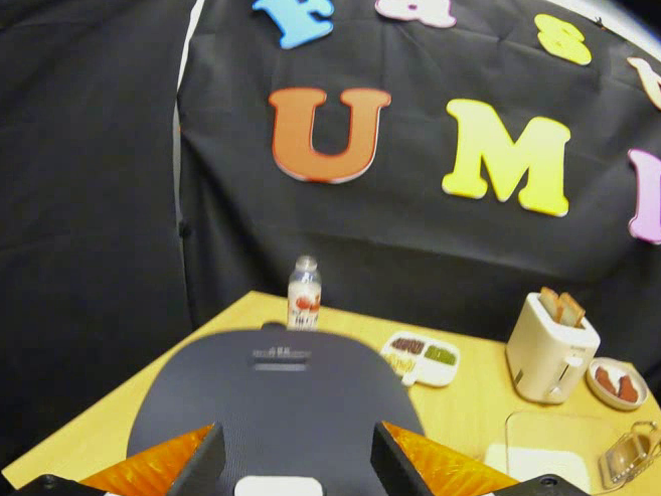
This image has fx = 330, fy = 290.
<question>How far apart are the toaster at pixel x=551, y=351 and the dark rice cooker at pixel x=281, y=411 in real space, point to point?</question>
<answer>approx. 46.1 centimetres</answer>
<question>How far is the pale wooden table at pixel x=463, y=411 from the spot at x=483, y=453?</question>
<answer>approx. 9.7 centimetres</answer>
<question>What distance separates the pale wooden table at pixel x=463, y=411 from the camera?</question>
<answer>approx. 42.2 centimetres</answer>
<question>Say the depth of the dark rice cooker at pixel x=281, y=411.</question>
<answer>approx. 20.2 centimetres</answer>
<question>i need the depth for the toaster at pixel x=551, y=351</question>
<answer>approx. 41.4 centimetres</answer>
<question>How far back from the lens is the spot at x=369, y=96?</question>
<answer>approx. 72.8 centimetres</answer>
